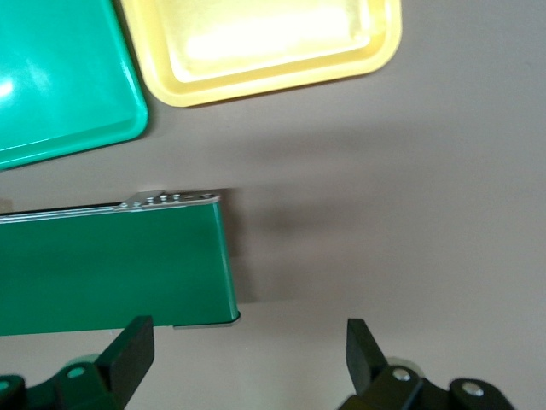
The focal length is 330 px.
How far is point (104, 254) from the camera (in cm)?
37.2
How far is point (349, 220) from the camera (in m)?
0.419
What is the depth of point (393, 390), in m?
0.097
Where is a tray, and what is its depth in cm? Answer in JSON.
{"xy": [206, 51], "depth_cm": 35.9}
